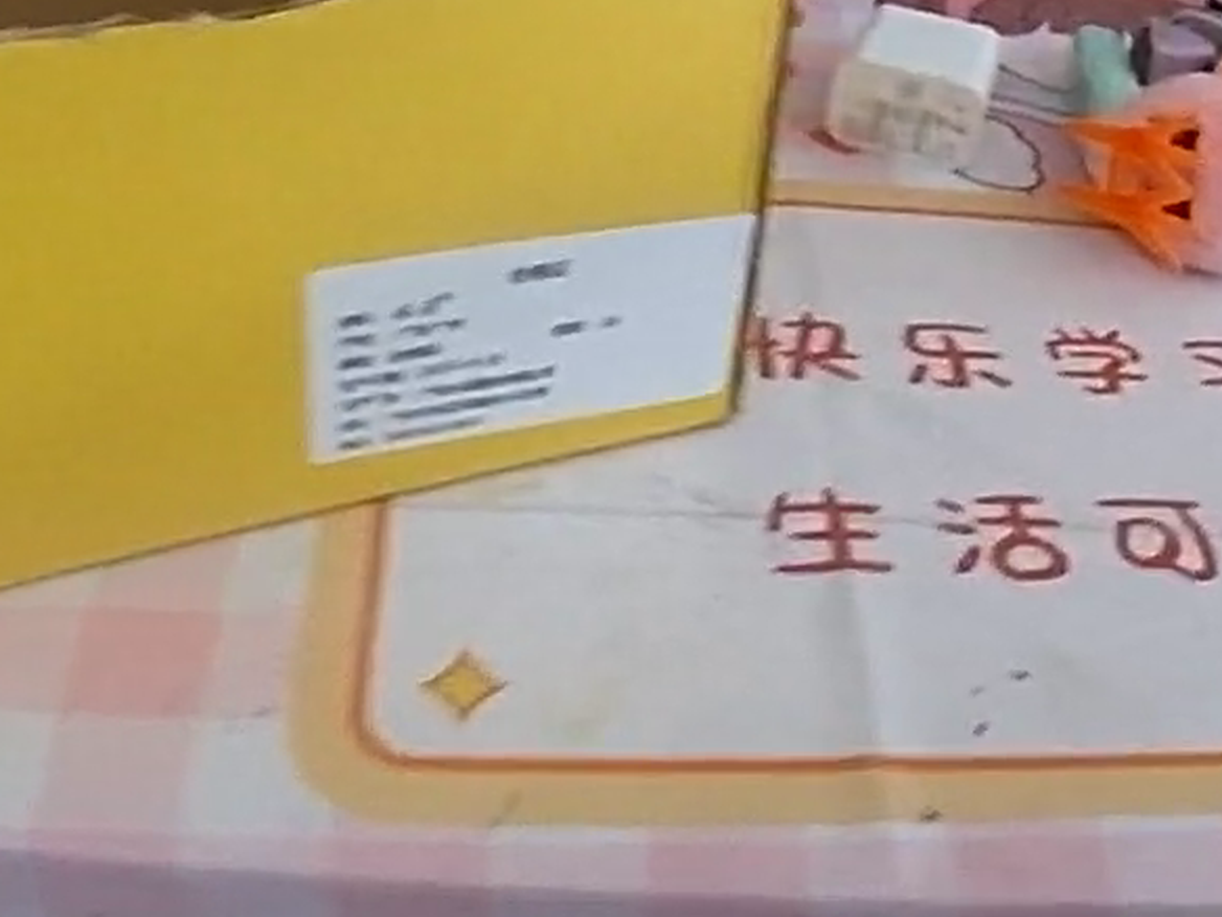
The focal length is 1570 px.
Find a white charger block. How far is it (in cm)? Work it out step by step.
Location: (915, 78)
Opposite edges: (837, 70), (990, 105)
Size in the image = √((990 - 837)² + (105 - 70)²) = 157 px
True size ≈ 4.4 cm
Depth = focal length · true size / size in the image = 1570 · 4.4 / 157 = 44.0 cm
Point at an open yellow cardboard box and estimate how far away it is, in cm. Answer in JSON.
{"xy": [122, 248], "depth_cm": 24.3}
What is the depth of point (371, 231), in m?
0.26
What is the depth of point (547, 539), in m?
0.31
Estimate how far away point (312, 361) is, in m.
0.28
